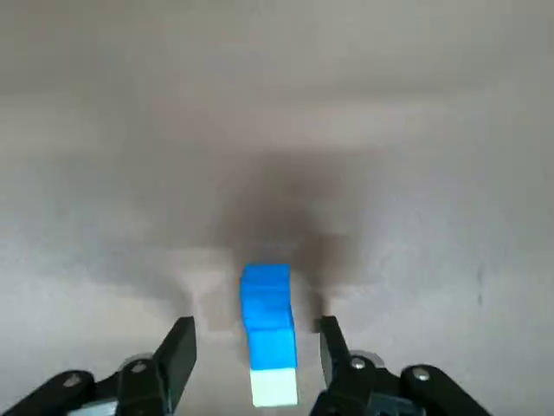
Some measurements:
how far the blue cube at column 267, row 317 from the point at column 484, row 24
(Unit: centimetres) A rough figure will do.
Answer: 14
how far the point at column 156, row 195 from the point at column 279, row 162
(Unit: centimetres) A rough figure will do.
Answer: 5
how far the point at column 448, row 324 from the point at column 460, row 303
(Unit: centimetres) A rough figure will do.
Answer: 1
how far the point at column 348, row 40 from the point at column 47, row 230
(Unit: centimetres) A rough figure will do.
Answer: 15
